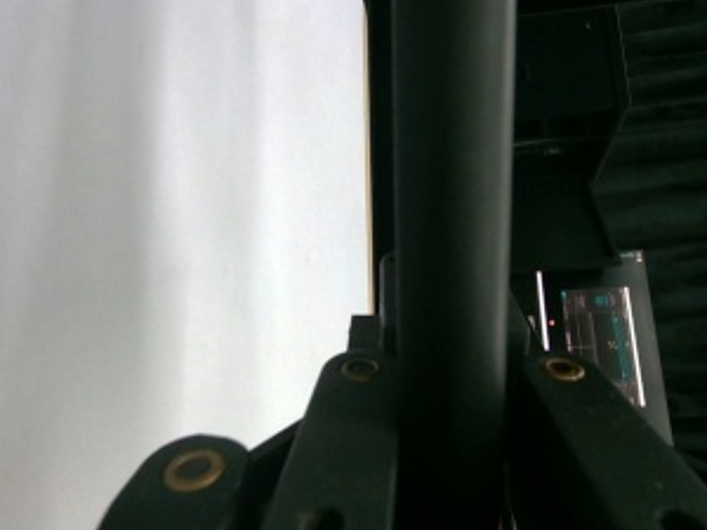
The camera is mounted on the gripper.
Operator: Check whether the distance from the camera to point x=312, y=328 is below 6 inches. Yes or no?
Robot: no
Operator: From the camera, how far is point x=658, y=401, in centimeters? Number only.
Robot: 149.4
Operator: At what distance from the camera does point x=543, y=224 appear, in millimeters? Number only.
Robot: 1736
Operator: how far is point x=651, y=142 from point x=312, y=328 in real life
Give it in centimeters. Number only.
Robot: 240.4
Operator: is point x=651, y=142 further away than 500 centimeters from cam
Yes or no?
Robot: no
